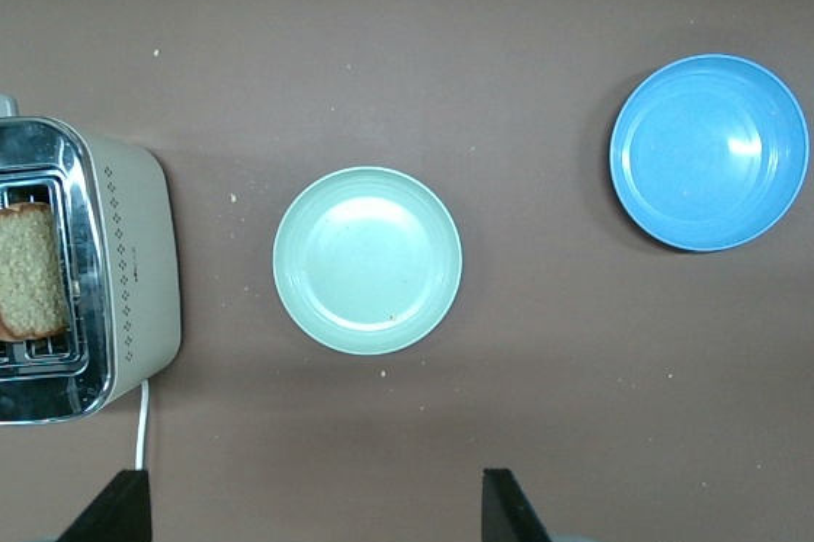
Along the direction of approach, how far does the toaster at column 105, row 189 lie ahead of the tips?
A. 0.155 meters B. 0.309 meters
B
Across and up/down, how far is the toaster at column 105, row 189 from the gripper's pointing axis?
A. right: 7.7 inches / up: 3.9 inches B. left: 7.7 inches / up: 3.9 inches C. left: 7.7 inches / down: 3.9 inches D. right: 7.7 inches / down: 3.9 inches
B
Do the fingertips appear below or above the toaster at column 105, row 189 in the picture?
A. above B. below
B
